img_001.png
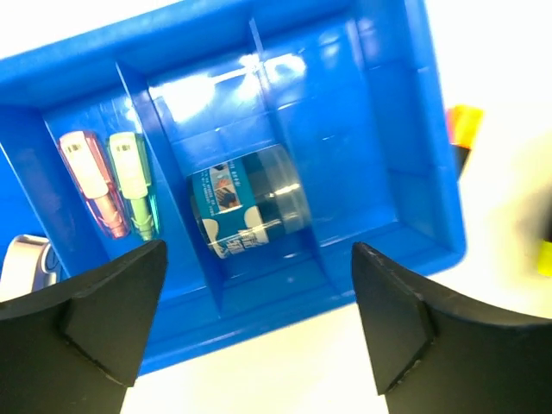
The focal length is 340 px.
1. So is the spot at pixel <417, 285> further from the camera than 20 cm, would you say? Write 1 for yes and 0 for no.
0
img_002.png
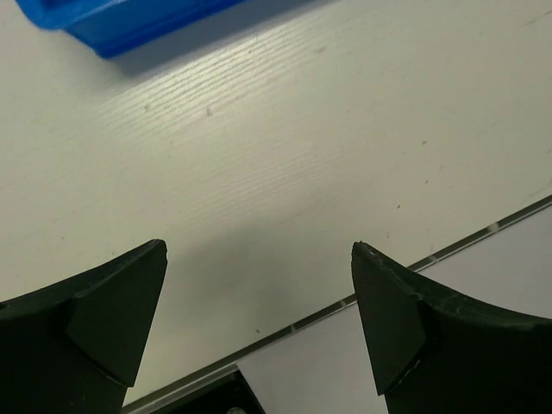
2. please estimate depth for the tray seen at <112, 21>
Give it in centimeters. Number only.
20.8
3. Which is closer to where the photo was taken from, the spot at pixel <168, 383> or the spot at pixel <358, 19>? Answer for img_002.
spot at pixel <358, 19>
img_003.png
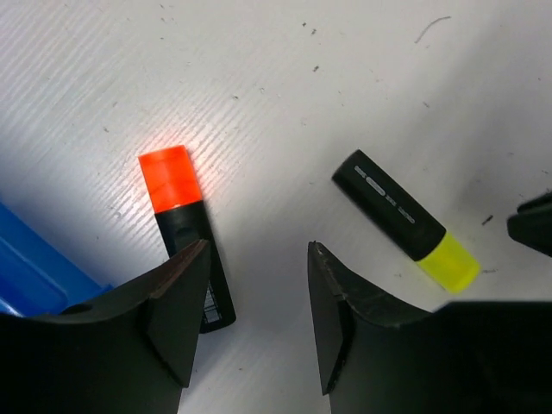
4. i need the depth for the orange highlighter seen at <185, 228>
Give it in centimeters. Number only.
18.3
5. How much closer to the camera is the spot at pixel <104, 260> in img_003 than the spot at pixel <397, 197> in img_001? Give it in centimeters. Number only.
8.7
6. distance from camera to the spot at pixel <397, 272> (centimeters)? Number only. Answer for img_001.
10.4
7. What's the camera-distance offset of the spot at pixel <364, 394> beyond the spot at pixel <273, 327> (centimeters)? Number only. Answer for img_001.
12.5
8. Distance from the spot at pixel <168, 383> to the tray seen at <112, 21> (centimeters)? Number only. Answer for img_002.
29.6
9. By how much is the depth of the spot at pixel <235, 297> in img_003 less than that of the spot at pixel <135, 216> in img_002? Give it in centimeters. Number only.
7.7
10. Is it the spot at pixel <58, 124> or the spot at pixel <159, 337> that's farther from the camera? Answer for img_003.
spot at pixel <58, 124>
